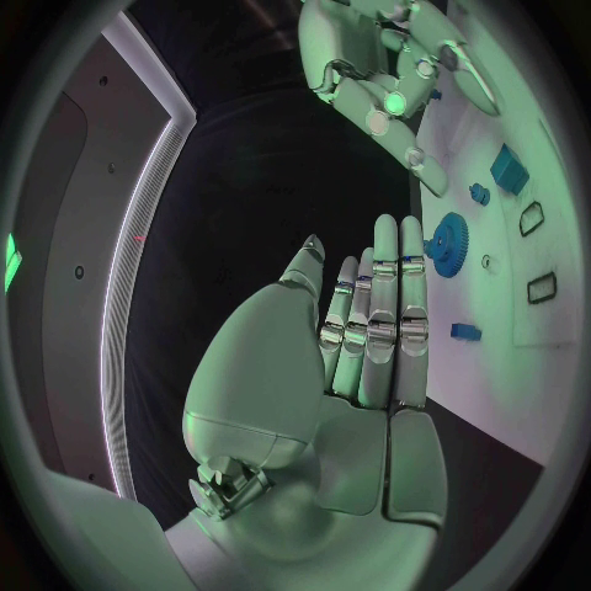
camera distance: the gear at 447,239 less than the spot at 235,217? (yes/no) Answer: yes
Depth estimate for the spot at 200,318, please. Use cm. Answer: about 68.1 cm
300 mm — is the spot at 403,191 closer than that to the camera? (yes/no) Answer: no
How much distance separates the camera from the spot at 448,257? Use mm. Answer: about 141 mm
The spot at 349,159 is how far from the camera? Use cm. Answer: about 59.1 cm
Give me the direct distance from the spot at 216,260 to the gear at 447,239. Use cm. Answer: about 76.7 cm
